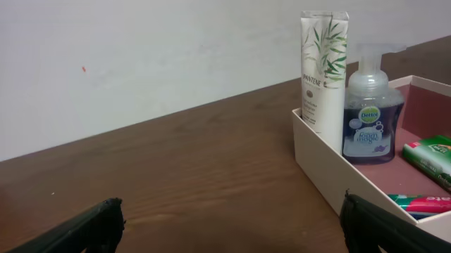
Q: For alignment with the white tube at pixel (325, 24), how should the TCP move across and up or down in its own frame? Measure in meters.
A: 0.096 to the right and 0.065 up
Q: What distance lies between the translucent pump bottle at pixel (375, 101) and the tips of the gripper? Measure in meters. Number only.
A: 0.256
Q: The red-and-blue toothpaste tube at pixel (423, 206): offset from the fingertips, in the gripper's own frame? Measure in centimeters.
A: 20.9 to the right, 11.0 down and 10.9 forward
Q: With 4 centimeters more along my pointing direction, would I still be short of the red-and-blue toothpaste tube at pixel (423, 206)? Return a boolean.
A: True
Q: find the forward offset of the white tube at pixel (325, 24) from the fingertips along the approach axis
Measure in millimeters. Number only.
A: 174
